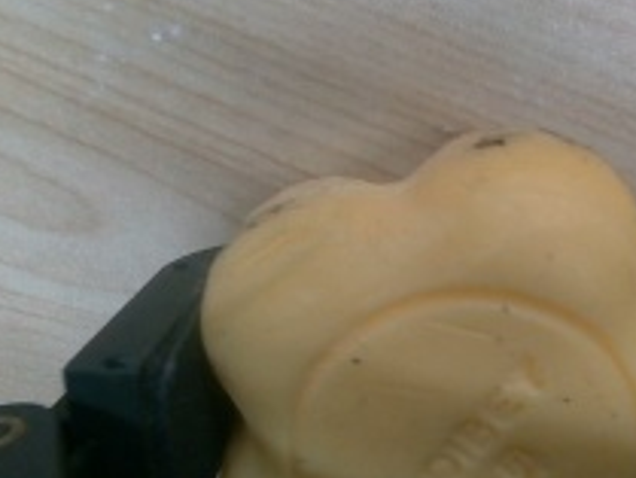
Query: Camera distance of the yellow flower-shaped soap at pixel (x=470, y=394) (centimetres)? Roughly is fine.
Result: 6
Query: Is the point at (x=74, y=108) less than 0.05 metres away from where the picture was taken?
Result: no
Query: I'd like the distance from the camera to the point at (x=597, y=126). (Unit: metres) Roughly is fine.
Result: 0.09
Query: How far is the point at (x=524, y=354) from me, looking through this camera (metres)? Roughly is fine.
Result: 0.06
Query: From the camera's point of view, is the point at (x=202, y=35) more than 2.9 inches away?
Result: yes
